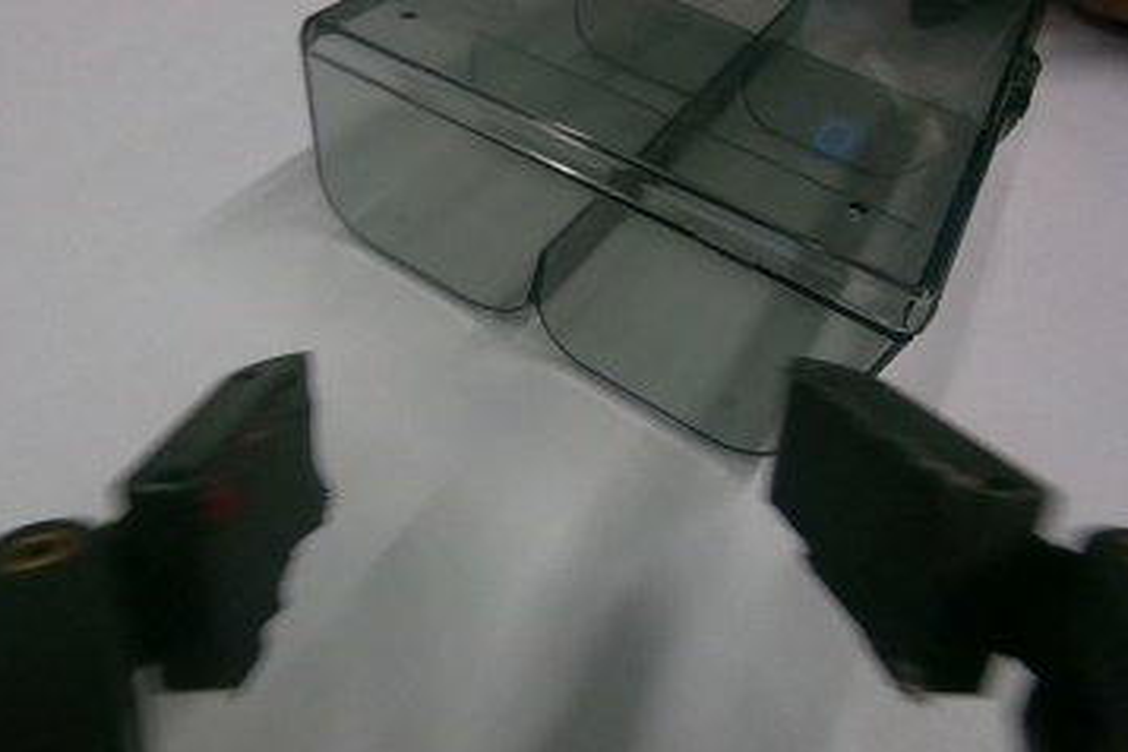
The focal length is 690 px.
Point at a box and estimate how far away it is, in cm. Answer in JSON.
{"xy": [636, 175], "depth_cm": 11.3}
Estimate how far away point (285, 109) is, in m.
0.20
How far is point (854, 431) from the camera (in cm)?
7.8
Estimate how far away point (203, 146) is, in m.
0.19
